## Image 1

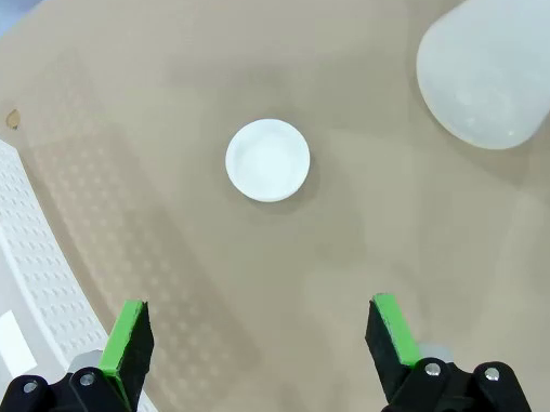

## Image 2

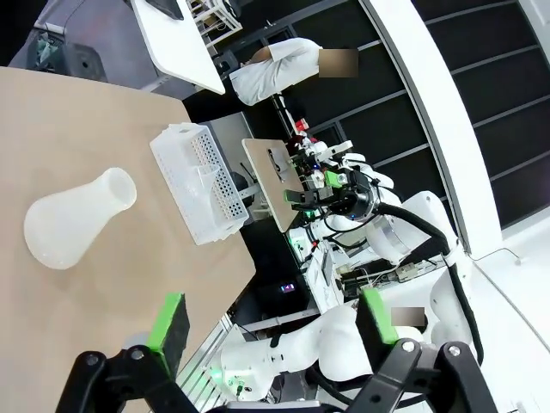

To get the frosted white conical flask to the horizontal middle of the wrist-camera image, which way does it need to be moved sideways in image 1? left
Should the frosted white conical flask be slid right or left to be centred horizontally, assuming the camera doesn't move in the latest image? right
